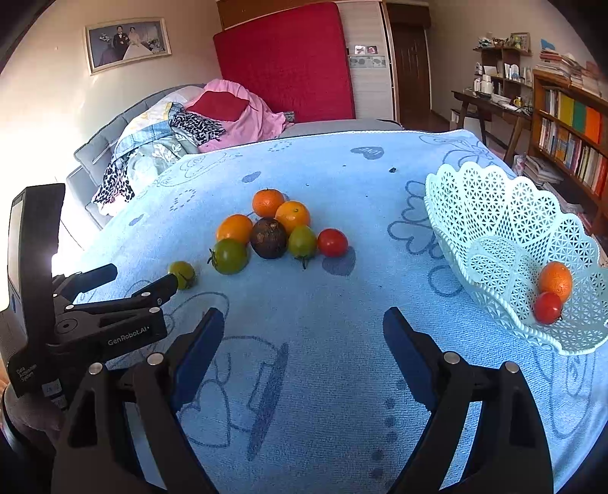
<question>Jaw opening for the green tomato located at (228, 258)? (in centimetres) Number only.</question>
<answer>3.4</answer>
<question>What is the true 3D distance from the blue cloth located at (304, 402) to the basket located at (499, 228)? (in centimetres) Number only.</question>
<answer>24.7</answer>
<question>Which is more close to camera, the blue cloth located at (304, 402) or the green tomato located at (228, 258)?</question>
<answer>blue cloth</answer>
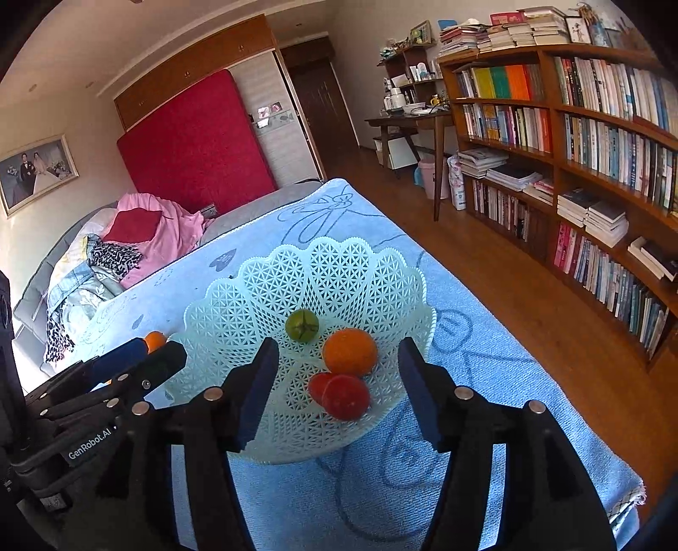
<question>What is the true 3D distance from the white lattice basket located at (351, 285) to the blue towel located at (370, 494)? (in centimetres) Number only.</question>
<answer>18.1</answer>
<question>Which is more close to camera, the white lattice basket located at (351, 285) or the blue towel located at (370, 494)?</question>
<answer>blue towel</answer>
